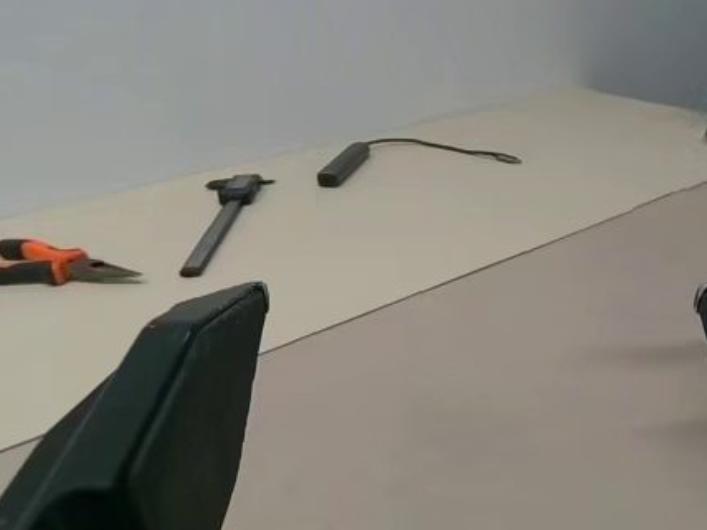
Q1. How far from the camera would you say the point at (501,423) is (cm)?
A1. Its depth is about 31.7 cm.

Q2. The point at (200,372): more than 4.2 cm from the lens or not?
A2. yep

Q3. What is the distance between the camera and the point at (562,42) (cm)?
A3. That's 89.0 cm.

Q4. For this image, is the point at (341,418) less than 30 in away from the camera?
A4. yep

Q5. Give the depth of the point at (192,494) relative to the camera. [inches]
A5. 2.9 in or so.

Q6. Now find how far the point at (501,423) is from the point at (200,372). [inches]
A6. That's roughly 10.4 in.

